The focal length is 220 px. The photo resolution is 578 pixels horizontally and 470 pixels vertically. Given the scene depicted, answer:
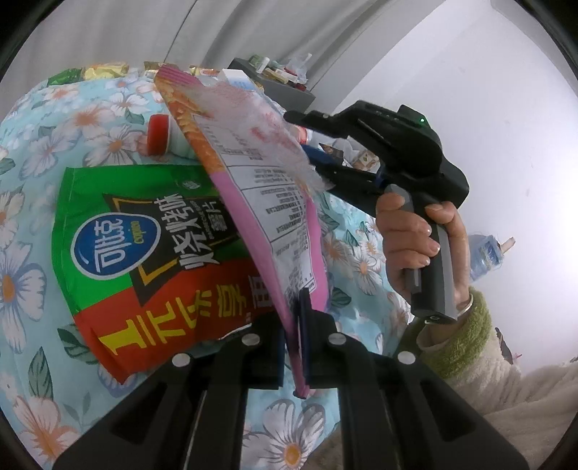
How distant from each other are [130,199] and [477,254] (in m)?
2.033

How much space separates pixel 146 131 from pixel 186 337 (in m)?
0.226

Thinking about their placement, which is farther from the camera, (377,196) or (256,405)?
(377,196)

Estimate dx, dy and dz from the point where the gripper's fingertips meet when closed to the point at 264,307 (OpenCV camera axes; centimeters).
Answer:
(-1.6, 0.6, 0.6)

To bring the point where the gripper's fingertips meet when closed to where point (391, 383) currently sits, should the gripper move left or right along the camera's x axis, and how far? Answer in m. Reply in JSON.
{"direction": "right", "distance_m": 0.035}

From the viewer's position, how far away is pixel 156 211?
133mm

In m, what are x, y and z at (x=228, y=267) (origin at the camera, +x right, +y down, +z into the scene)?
(-0.036, 0.014, 0.127)

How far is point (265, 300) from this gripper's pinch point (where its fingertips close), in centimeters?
1.7

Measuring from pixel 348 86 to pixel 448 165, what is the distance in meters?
1.559

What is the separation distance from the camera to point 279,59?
3.833ft

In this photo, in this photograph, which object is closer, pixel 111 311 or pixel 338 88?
pixel 111 311

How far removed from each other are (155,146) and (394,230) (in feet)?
0.733

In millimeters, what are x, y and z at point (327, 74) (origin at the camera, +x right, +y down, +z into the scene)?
(291, -1288, 1325)

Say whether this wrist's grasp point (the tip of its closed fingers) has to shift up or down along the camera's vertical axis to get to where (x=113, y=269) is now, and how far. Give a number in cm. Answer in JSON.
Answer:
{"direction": "up", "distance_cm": 2.1}

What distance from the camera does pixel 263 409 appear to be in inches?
4.77

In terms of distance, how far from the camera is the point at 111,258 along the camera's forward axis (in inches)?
3.56

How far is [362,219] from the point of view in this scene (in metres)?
0.368

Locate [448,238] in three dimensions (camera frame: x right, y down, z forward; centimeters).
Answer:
(14.3, -0.4, 16.3)

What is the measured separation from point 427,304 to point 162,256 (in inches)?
7.17

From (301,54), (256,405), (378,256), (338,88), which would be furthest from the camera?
(338,88)

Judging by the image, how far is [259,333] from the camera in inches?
3.30

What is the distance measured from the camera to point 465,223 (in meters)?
1.479

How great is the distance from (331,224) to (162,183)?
21.8 centimetres

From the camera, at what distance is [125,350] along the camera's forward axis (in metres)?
0.077

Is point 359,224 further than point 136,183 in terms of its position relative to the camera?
Yes

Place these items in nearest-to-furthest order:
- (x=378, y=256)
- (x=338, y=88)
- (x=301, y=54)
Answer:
1. (x=378, y=256)
2. (x=301, y=54)
3. (x=338, y=88)

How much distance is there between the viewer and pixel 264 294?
0.140 metres
